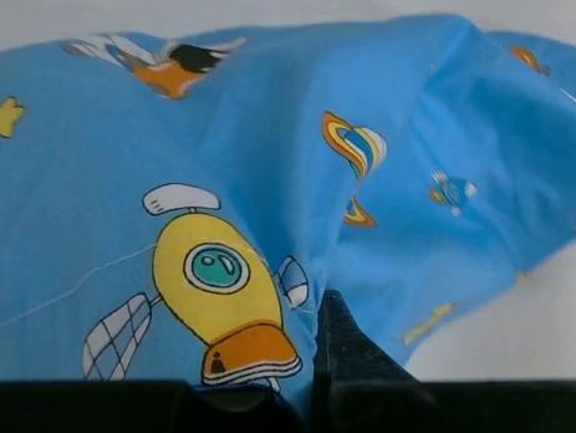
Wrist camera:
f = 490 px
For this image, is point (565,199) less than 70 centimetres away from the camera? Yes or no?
yes
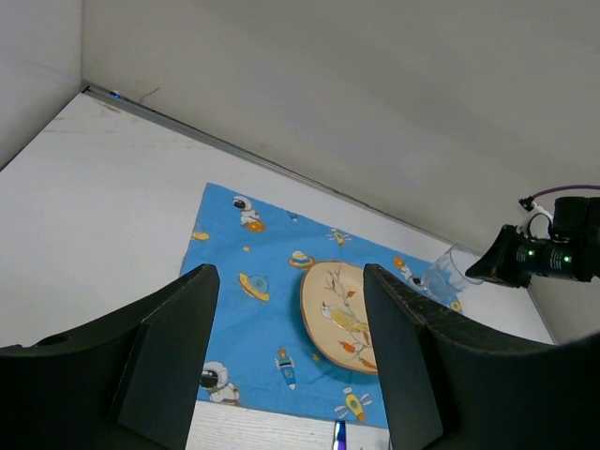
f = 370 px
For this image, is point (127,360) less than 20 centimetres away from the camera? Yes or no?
yes
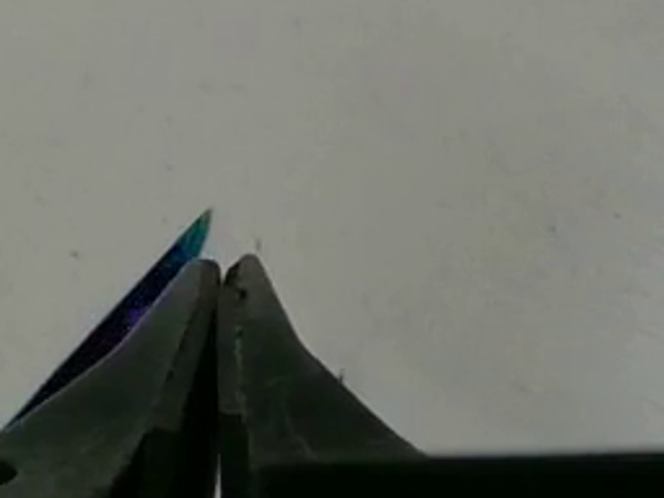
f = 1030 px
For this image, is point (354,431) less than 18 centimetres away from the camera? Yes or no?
yes
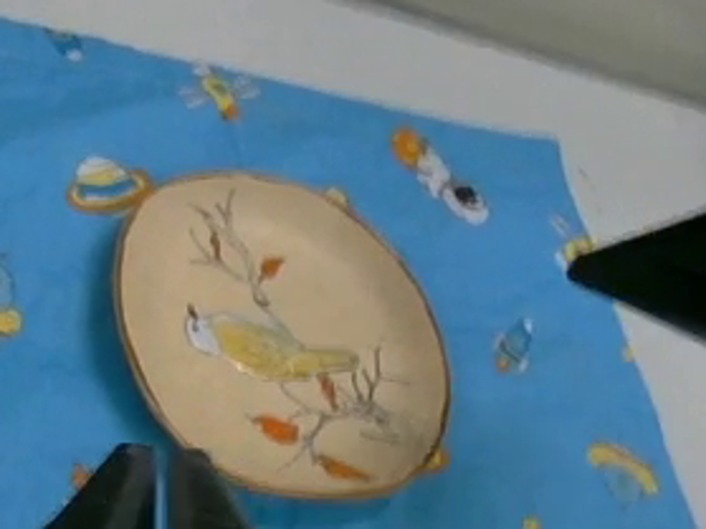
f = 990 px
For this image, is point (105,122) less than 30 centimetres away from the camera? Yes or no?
no
